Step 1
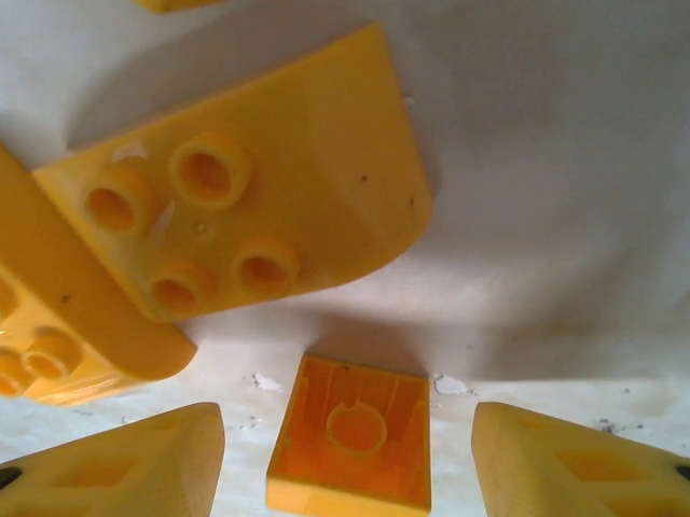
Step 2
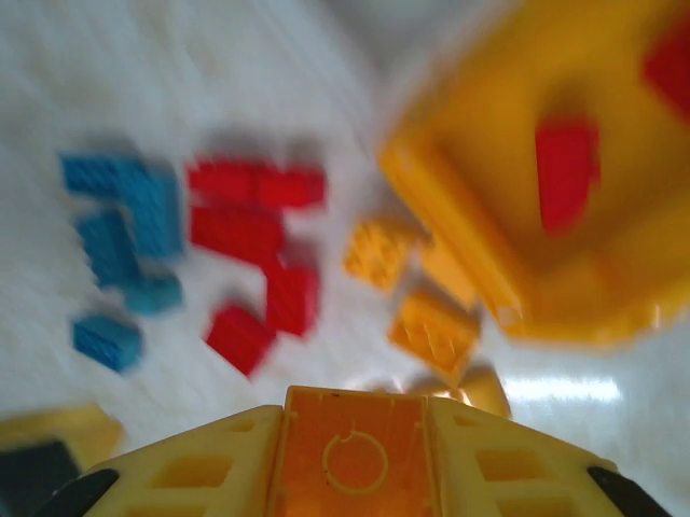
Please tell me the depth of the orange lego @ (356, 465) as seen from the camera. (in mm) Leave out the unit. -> 84
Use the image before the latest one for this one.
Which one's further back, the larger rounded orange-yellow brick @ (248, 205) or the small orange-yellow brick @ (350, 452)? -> small orange-yellow brick
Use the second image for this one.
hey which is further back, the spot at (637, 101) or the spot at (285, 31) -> spot at (285, 31)
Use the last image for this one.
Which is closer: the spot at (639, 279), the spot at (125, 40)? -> spot at (639, 279)
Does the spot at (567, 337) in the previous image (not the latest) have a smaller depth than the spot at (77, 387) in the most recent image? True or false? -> True.
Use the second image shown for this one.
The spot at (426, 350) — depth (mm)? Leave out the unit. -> 249
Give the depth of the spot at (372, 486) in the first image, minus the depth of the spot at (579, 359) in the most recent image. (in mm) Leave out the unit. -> -154
